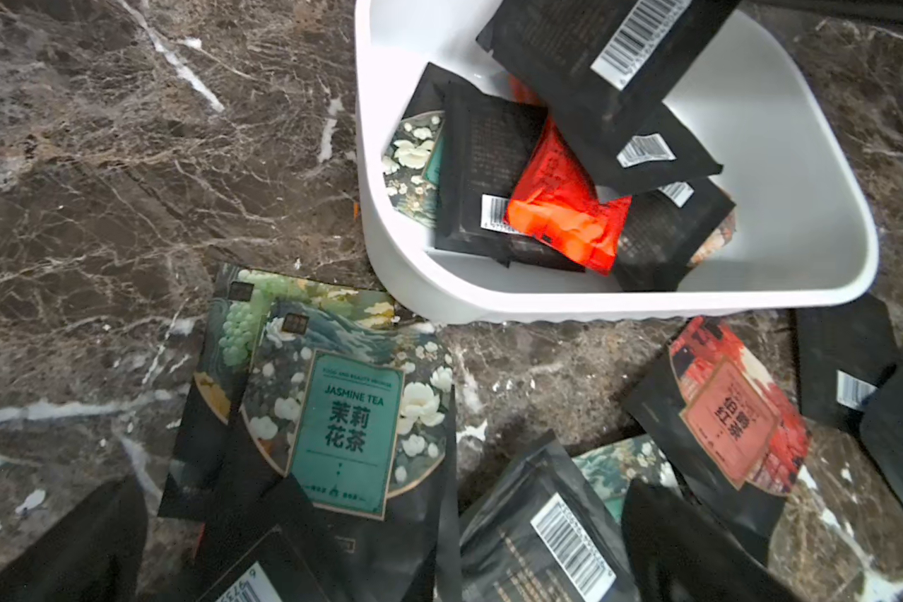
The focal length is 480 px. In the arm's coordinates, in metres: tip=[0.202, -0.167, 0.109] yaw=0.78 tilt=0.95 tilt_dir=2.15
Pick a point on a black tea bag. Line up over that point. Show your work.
Black tea bag: pixel (846, 344)
Going straight down, the gripper lands at: (333, 495)
Gap right in the picture ~ 0.291 m
Gap up in the picture ~ 0.068 m
Picture right, in the arm's axes = (cos(yaw), sin(yaw)) = (cos(0.78), sin(0.78)) = (0.711, 0.703)
Picture up, in the arm's axes = (-sin(yaw), cos(yaw)) = (-0.703, 0.711)
Move = gap right * picture right + gap up * picture up = 0.291 * (0.711, 0.703) + 0.068 * (-0.703, 0.711) = (0.159, 0.253) m
Target = tip + move = (0.202, -0.167) + (0.159, 0.253) = (0.361, 0.086) m
Distance to move = sqrt(0.159**2 + 0.253**2) = 0.299 m
Lined up before moving (within 0.02 m)? 0.299 >= 0.02, so no
